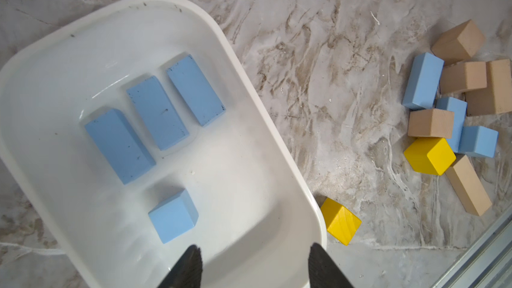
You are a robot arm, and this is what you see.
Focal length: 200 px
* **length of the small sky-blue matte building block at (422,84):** 6.4 cm
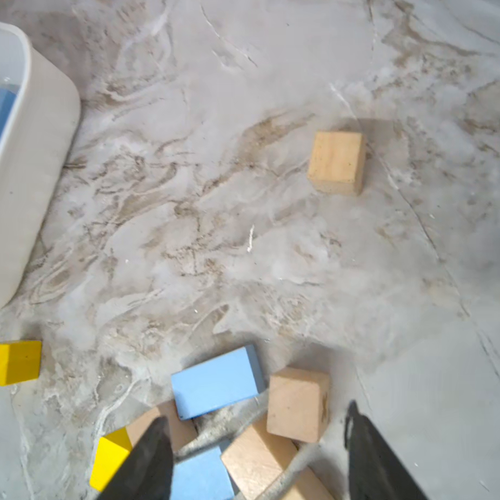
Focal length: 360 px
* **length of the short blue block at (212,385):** 6.4 cm
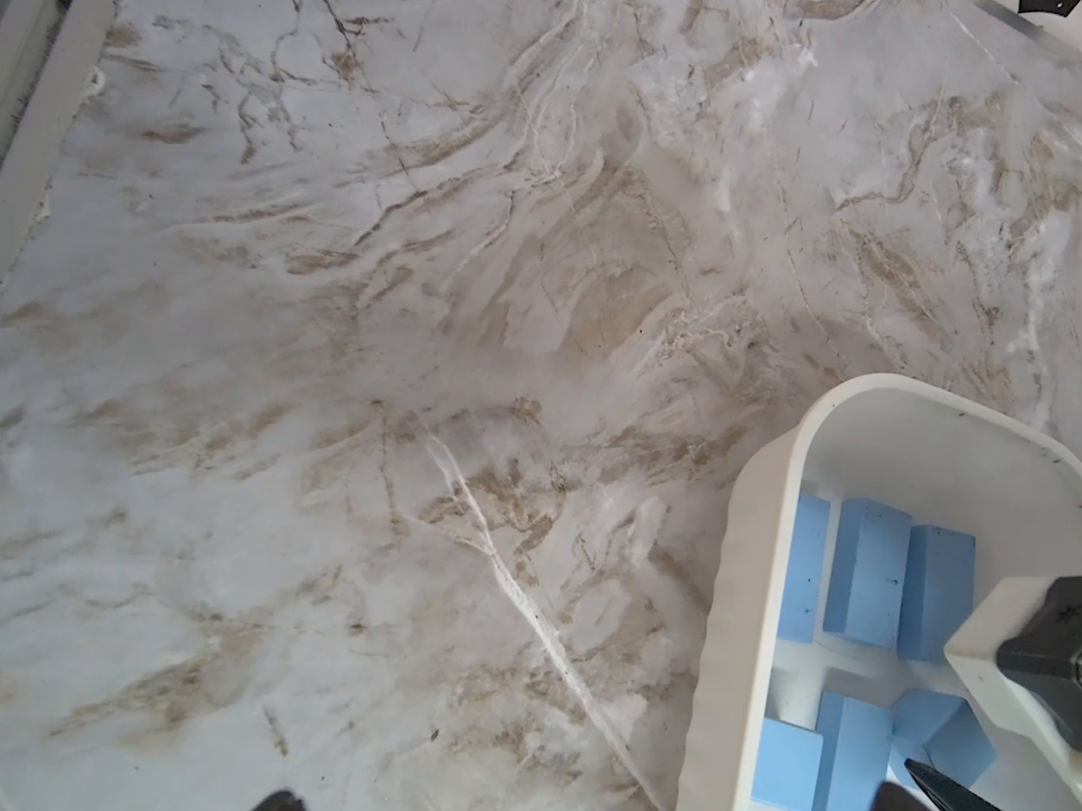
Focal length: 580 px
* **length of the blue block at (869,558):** 6.0 cm
